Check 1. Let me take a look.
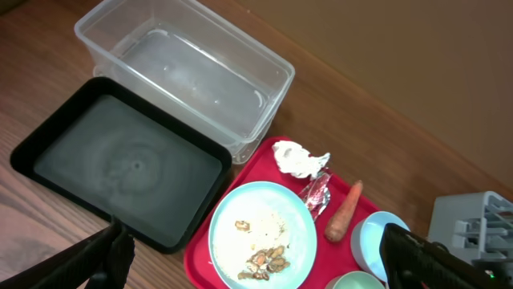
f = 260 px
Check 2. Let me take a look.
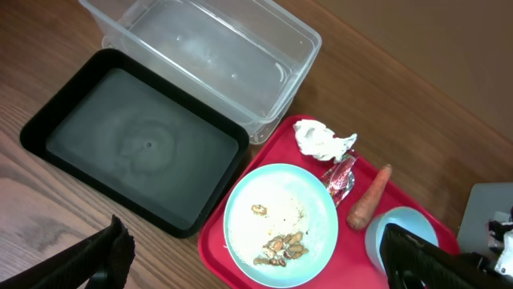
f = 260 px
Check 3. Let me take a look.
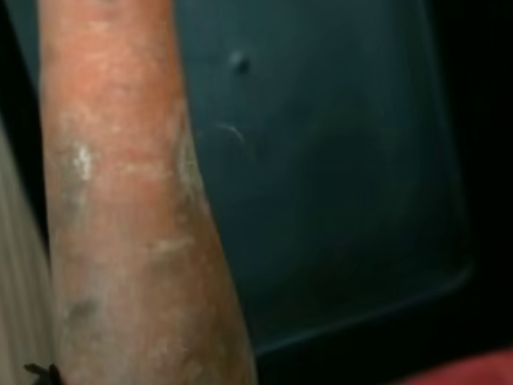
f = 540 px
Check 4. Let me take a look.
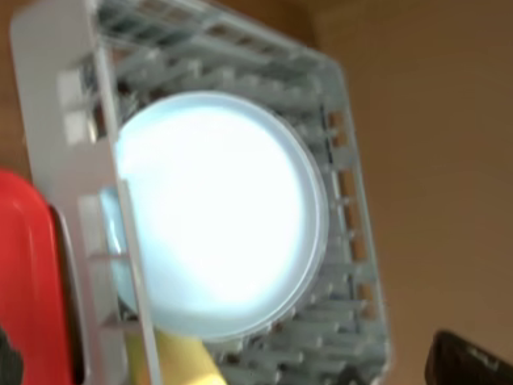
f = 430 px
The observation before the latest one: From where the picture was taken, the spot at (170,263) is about 0.087 meters away.
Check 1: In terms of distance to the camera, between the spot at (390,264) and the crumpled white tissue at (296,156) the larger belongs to the crumpled white tissue at (296,156).
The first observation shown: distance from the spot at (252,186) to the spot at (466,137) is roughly 0.545 meters
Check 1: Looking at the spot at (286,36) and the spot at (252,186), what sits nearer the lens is the spot at (252,186).
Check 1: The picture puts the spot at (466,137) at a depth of 0.617 meters.
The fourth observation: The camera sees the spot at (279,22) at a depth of 0.763 meters.
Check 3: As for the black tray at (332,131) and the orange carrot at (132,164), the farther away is the black tray.
